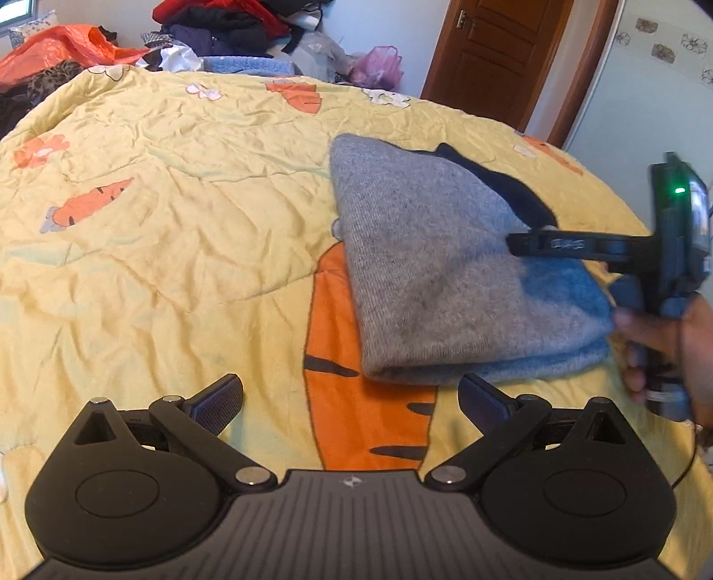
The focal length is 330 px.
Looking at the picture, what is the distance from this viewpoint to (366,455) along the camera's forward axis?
143 millimetres

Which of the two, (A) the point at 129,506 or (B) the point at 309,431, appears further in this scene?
(B) the point at 309,431

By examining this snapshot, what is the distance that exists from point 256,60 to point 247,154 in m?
0.566

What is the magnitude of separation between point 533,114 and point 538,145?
6.939 ft

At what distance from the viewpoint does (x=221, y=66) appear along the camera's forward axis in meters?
0.623

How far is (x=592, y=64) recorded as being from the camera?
0.927 meters

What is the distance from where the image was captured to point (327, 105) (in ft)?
1.489

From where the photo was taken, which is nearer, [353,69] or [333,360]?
[333,360]

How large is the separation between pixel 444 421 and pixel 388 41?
2.317m

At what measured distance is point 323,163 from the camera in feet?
1.056

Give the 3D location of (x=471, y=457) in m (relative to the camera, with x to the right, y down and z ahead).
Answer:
(0.027, 0.035, 0.065)

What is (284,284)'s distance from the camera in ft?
0.662

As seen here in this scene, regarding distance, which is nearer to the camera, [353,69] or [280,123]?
[280,123]

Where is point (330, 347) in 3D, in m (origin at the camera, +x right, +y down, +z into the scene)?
(-0.012, 0.026, 0.179)

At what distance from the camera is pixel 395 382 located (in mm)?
163

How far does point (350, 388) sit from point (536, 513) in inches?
4.94

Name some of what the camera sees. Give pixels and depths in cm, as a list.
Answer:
- folded grey knit garment (437,277): 19.7 cm
- yellow carrot-print bedspread (156,232): 20.6 cm

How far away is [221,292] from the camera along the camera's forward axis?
187mm
